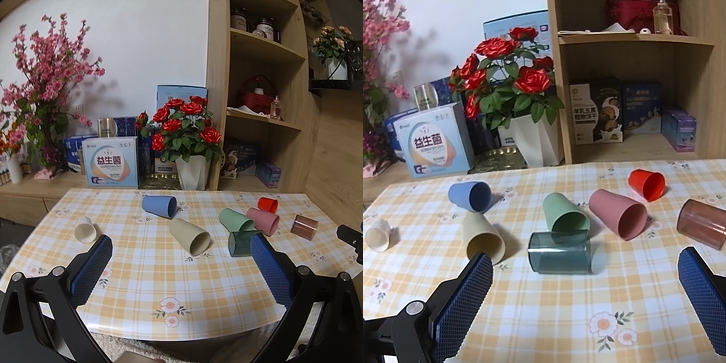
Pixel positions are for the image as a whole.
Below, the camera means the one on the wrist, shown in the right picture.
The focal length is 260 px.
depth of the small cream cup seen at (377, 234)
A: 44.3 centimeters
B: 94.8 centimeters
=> A
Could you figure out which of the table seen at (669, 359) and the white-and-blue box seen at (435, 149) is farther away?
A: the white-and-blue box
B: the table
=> A
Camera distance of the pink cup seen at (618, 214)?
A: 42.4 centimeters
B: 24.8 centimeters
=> A
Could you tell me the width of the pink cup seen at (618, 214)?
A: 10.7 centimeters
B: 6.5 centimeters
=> B
